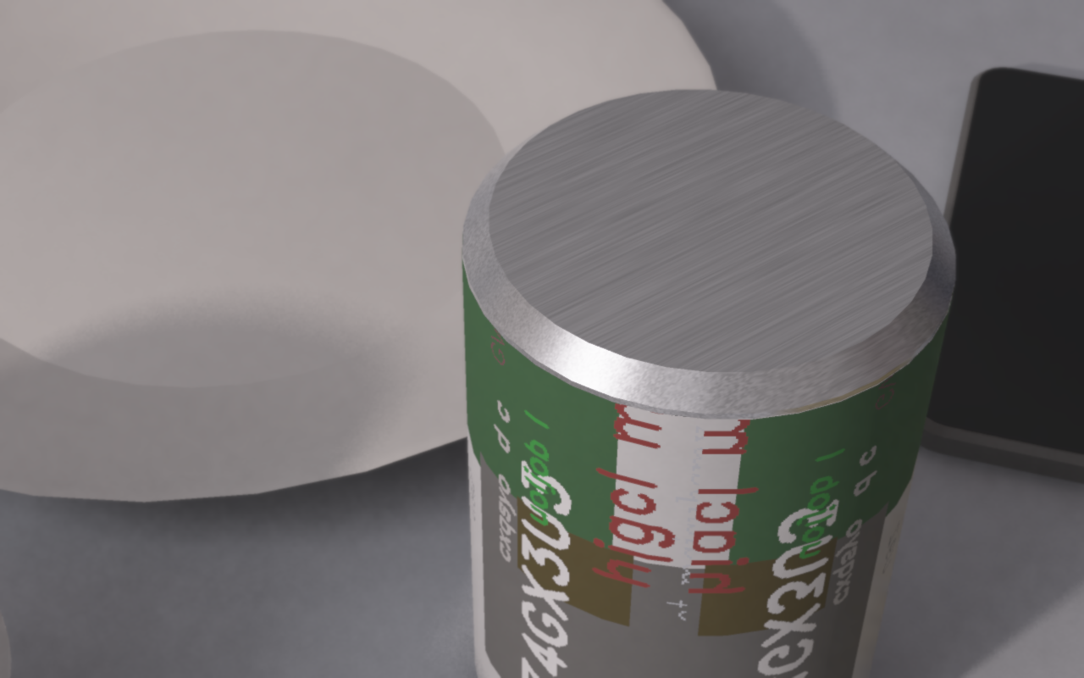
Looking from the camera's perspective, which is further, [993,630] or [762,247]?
[993,630]

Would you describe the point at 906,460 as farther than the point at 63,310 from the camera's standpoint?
No

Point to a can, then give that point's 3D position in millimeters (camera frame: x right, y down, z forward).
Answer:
(694, 389), at (21, 7, 242)

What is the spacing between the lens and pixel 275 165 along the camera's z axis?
17.60 inches

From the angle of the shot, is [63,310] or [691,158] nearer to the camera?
[691,158]

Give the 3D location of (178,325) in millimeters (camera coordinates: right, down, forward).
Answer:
(-82, -3, 404)

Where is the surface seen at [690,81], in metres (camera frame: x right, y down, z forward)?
(0.037, -0.064, 0.441)

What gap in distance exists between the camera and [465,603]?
13.84 inches

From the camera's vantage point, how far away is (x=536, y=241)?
0.262 metres

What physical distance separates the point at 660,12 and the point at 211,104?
11.9 centimetres

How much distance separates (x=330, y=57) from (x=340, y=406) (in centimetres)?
14.0

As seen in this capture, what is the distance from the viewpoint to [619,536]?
10.35 inches

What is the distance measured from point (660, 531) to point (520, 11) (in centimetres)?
25.1

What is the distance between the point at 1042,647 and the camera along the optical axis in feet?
1.131

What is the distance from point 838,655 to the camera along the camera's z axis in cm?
29.4

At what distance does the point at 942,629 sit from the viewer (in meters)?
0.348

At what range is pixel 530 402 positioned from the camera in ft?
0.840

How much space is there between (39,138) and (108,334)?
79 millimetres
